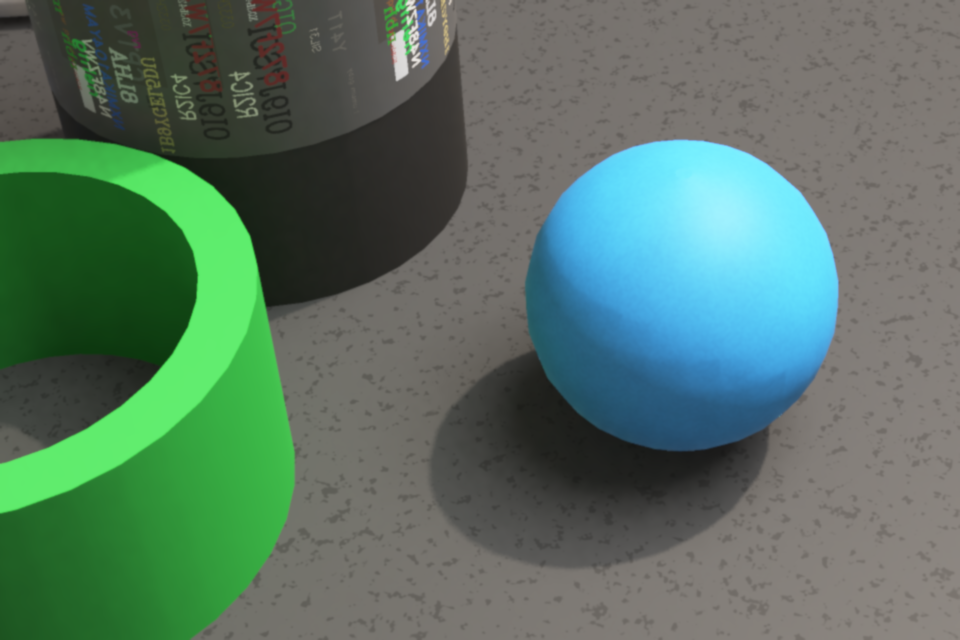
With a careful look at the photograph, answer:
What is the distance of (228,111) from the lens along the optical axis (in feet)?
1.036

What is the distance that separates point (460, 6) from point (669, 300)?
0.178 meters

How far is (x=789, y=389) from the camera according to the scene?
0.289 metres

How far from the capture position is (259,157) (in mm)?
324

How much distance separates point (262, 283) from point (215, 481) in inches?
3.09

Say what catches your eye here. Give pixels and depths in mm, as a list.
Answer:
- ball [681, 295]: 276 mm

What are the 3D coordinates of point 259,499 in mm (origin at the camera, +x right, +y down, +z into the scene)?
(-39, 32, 292)

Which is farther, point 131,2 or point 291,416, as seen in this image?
point 291,416

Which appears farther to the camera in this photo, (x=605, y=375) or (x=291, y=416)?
(x=291, y=416)

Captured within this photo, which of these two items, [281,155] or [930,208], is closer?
[281,155]

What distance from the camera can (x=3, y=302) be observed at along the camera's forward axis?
33.1cm

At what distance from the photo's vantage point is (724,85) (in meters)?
0.399

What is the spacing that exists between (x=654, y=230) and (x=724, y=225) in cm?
1.2

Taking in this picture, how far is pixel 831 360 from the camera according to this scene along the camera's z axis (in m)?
0.330

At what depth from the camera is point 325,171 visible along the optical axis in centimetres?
33.1

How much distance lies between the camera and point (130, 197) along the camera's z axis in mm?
307

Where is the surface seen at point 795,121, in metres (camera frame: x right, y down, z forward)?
(0.074, -0.046, 0.387)

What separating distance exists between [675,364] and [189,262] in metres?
0.091
